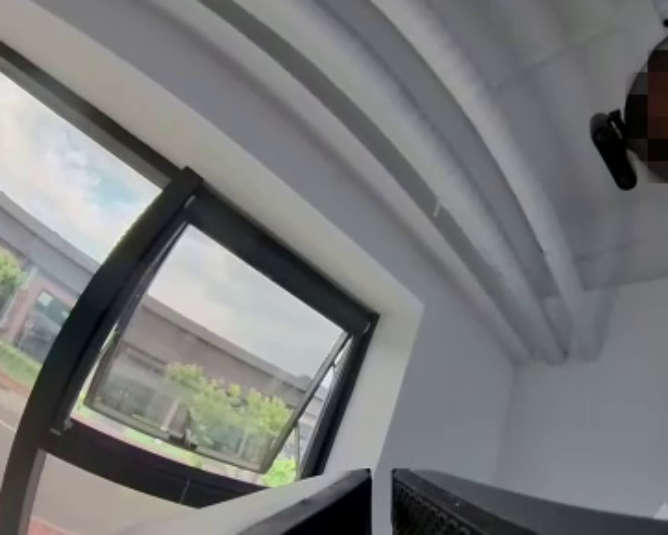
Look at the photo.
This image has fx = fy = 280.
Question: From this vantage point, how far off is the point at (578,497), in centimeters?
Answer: around 70.5 centimeters

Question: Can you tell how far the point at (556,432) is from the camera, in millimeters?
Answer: around 1004 millimeters

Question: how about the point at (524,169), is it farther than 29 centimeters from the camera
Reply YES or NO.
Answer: YES

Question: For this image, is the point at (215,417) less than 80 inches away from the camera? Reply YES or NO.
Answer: YES

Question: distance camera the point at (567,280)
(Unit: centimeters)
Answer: around 85.1 centimeters

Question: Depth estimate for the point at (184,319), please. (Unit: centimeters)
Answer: around 101.0 centimeters

